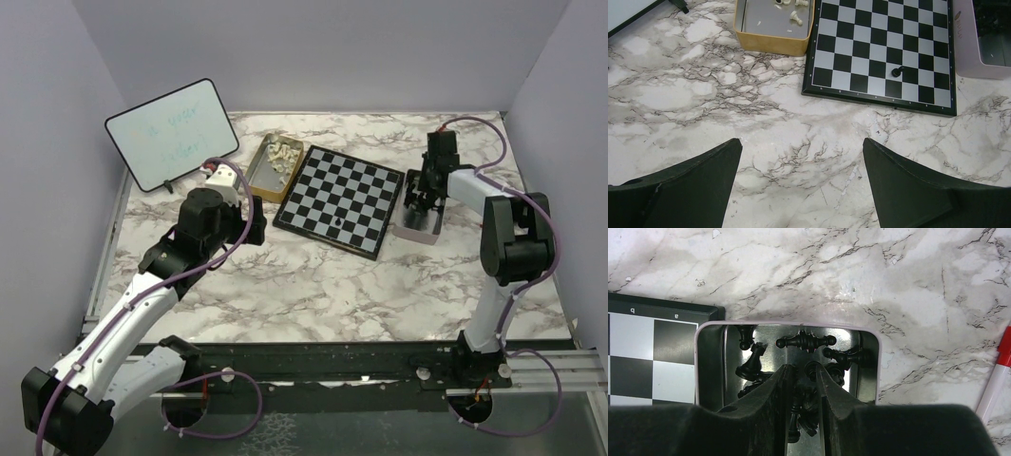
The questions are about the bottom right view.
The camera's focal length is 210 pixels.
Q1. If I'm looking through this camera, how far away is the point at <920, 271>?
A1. ~0.169 m

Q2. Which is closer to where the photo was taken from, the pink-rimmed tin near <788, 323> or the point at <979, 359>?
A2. the pink-rimmed tin near <788, 323>

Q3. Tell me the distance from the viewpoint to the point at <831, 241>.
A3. ~0.164 m

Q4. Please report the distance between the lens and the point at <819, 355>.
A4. ~0.173 m

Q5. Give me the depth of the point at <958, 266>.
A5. ~0.170 m

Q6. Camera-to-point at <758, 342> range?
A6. ~0.170 m

